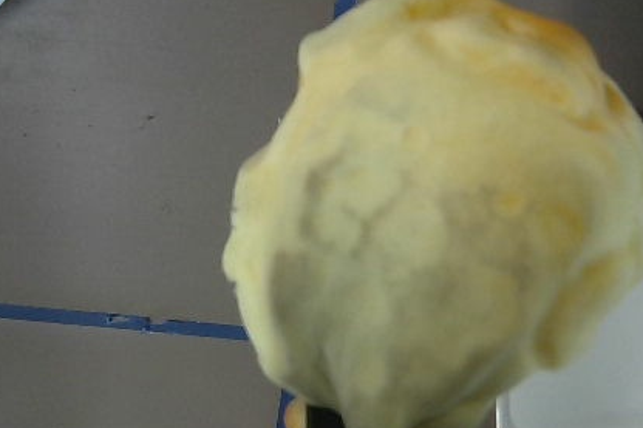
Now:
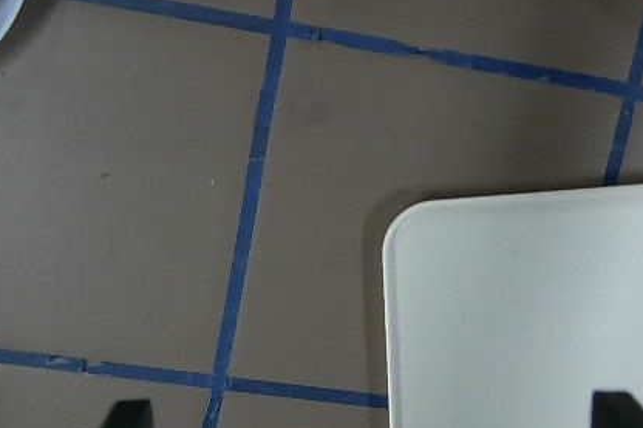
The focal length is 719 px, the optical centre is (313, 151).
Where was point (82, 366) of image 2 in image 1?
[146, 325]
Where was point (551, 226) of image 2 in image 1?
out of view
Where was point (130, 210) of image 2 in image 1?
[184, 157]
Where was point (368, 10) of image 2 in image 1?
out of view
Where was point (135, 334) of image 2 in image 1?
[201, 292]
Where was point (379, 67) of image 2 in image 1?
out of view
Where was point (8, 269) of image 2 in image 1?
[52, 226]
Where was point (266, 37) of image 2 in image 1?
out of view
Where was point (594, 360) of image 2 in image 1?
out of view
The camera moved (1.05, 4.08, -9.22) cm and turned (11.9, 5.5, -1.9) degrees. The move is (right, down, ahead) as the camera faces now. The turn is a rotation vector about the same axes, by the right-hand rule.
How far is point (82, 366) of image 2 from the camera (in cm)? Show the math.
In image 1: (146, 325)
Lens distortion: small
Without the rotation = (146, 325) rotated by (-11.9, -5.5, 1.9) degrees = (46, 494)
Shift in y = 494 - 366 = 128 px
Pixels from centre = 494 - 151 = 343 px
Depth = (focal length * move down - pixels from centre * move ahead) / shift = (719 * 4.08 - 343 * (-9.22)) / 128 = (2933.52 - (-3162.46)) / 128 = 6095.98 / 128 = 47.6 cm
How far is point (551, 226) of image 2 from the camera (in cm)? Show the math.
In image 1: out of view, so can't triangulate
Depth ≈ 48.3 cm
